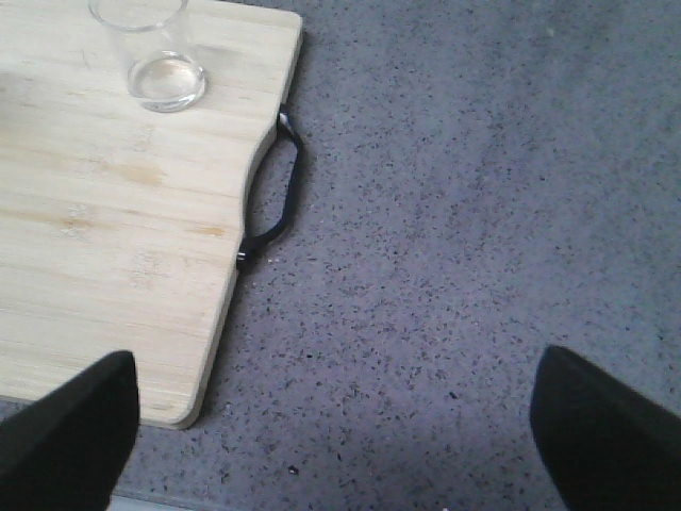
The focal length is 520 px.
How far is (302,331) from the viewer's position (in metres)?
0.263

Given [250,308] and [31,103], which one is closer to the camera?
[250,308]

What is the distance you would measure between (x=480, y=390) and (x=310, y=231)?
0.400ft

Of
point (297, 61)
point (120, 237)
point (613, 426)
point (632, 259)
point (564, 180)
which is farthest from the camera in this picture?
point (297, 61)

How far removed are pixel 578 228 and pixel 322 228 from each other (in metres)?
0.150

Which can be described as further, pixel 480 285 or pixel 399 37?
pixel 399 37

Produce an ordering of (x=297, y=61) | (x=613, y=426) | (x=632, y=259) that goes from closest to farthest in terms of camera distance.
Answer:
(x=613, y=426) → (x=632, y=259) → (x=297, y=61)

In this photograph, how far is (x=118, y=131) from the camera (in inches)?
11.78

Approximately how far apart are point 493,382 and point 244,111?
20.7 cm

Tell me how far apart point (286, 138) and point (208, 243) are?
0.095 meters

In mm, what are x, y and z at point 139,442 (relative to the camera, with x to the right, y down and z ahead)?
(-90, 87, 230)

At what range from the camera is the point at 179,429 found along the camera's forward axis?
0.231 m

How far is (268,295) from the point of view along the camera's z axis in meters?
0.272

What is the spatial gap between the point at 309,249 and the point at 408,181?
7.7 centimetres

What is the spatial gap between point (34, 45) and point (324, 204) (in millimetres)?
210

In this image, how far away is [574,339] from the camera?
272mm

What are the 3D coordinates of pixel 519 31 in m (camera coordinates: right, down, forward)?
(0.131, -0.160, 0.393)

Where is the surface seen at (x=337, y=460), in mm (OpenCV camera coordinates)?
(-3, 96, 234)

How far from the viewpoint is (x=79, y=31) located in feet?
1.110

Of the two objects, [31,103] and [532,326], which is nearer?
[532,326]

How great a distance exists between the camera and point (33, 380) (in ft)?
0.736

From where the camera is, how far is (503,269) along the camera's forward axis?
28.9 centimetres

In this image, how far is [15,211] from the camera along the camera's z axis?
267 mm
